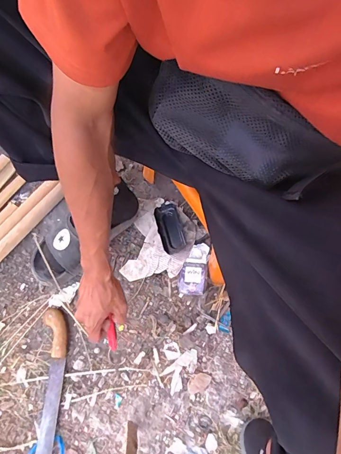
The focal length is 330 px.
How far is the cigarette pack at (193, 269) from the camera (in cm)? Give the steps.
Endpoints: (197, 244), (191, 295)
Real size ≈ 11.2 cm
Size in pixels = √((197 - 191)² + (295 - 244)²) = 51 px
Depth = focal length · real size / size in pixels = 330 · 11.2 / 51 = 72.5 cm
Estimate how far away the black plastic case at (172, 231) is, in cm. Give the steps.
Endpoints: (162, 204), (178, 252)
Real size ≈ 11.3 cm
Size in pixels = √((178 - 162)² + (252 - 204)²) = 51 px
Depth = focal length · real size / size in pixels = 330 · 11.3 / 51 = 73.1 cm
